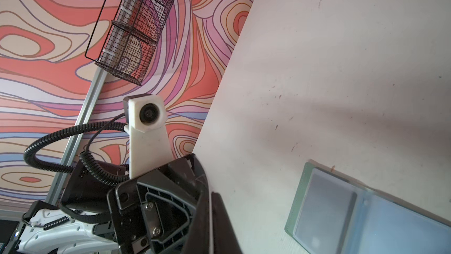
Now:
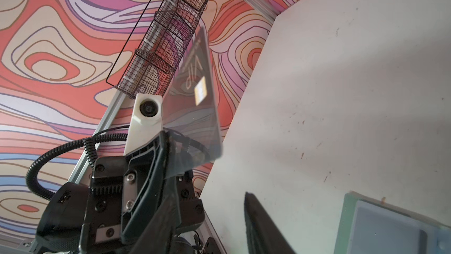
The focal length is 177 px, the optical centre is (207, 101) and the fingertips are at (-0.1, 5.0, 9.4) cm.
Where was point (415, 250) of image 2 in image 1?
[346, 206]
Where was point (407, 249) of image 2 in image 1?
[341, 206]
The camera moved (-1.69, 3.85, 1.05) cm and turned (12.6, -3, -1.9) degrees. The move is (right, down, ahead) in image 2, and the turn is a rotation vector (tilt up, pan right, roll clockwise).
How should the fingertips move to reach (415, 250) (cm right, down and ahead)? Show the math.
Same point in image 1: (346, 206)
Lens distortion: small
Corrected for the turn = (346, 206) rotated by (-12.6, 3, 1.9) degrees = (386, 282)
Shift in y = 282 − 250 = 32 px
Pixels from centre = 282 − 101 = 181 px
Depth = (focal length × move down − pixels from centre × move ahead) / shift = (177 × 3.85 − 181 × 1.05) / 32 = (681.45 − 190.05) / 32 = 491.4 / 32 = 15.4 cm
Right of the camera ≈ 18.1 cm
Down from the camera ≈ 12.1 cm
From the fingertips = (right, down, depth) − fingertips = (18.1, 12.1, 15.4) − (-0.1, 5.0, 9.4) = (18.2, 7.1, 6.0) cm
Between the fingers? no
